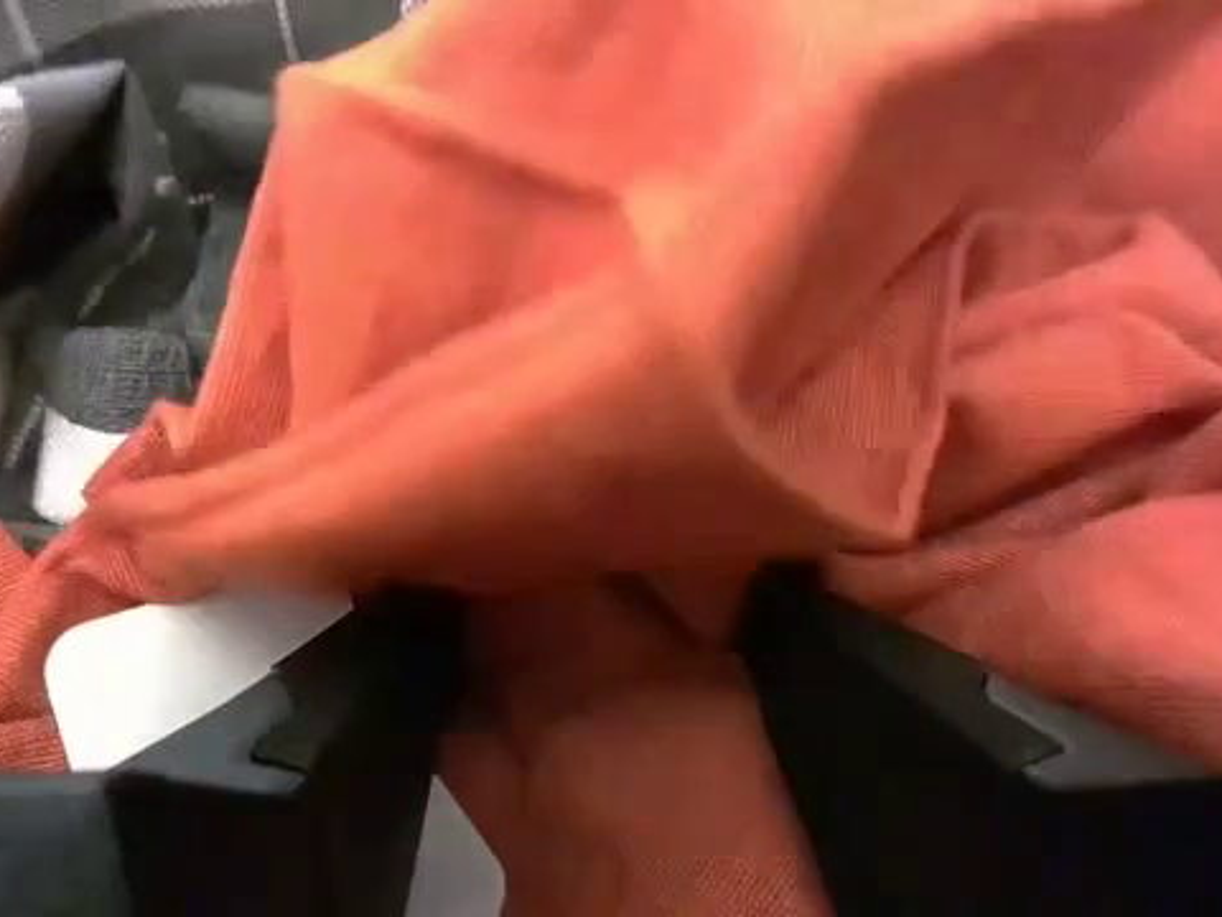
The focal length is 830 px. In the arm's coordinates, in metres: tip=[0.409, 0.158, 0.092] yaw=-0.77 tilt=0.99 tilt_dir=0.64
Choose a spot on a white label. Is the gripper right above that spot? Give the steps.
White label: at (182, 678)
Spot straight below the gripper: (595, 611)
Error right in the image ≈ -0.048 m
Error up in the image ≈ -0.017 m
Image right, in the arm's axes = (cos(yaw), sin(yaw)) = (cos(-0.77), sin(-0.77)) = (0.718, -0.696)
Image up, in the arm's axes = (-sin(yaw), cos(yaw)) = (0.696, 0.718)
Move = error right × image right + error up × image up = -0.048 × (0.718, -0.696) + (-0.017) × (0.696, 0.718) = (-0.046, 0.021) m
Target = tip + move = (0.409, 0.158) + (-0.046, 0.021) = (0.363, 0.179) m
Length of the move = √((-0.046)² + 0.021²) = 0.051 m
Lined up (within 0.02 m)? 0.051 ≥ 0.02, so no
